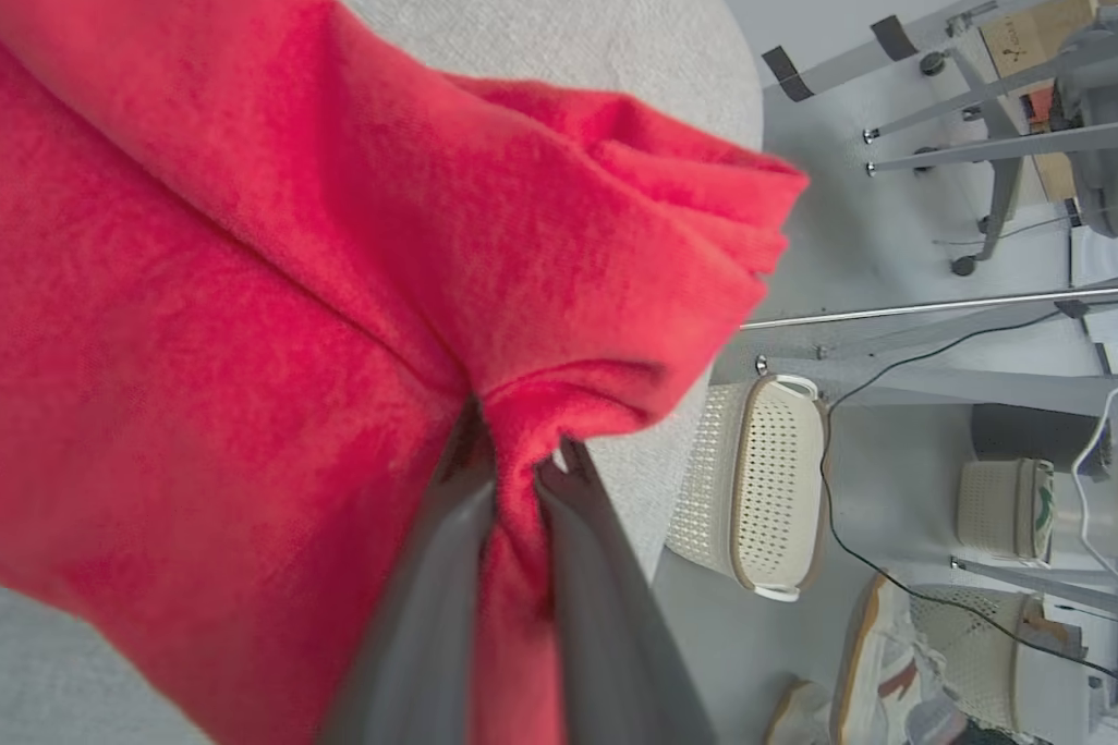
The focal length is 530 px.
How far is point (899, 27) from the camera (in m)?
0.464
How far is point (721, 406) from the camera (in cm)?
108.3
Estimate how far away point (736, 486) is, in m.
1.017
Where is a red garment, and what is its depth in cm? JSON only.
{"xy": [197, 236], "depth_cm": 11.4}
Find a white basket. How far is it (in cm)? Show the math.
Pixel: (744, 525)
Endpoints: (732, 577), (787, 376)
Size in the image = √((787 − 732)² + (577 − 376)²) = 208 px
Actual size ≈ 41.7 cm
Depth = focal length × actual size ÷ size in the image = 530 × 41.7 ÷ 208 = 106.3 cm
